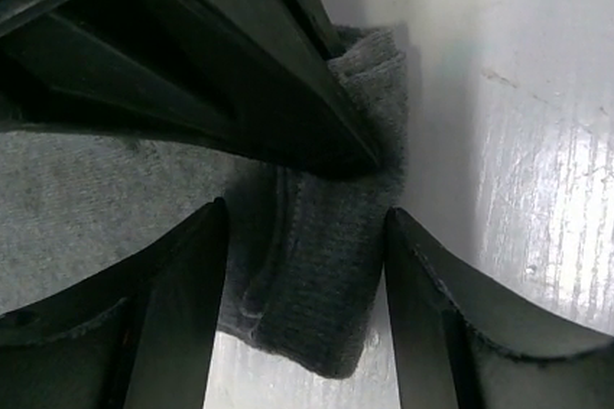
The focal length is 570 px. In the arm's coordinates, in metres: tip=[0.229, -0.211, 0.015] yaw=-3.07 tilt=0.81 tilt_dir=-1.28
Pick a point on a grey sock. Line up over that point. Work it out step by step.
Grey sock: pixel (318, 299)
Spot straight below the gripper: (304, 218)
Offset right in the picture ≈ 0.006 m
Offset up in the picture ≈ -0.020 m
Picture right, in the arm's axes = (cos(yaw), sin(yaw)) = (cos(-3.07), sin(-3.07)) = (-0.997, -0.072)
Picture up, in the arm's axes = (-sin(yaw), cos(yaw)) = (0.072, -0.997)
Move = offset right × picture right + offset up × picture up = 0.006 × (-0.997, -0.072) + (-0.020) × (0.072, -0.997) = (-0.007, 0.020) m
Goal = tip + move = (0.229, -0.211) + (-0.007, 0.020) = (0.222, -0.191) m
Distance to move = √((-0.007)² + 0.020²) = 0.021 m
Already lined up (within 0.02 m)? 0.021 ≥ 0.02, so no
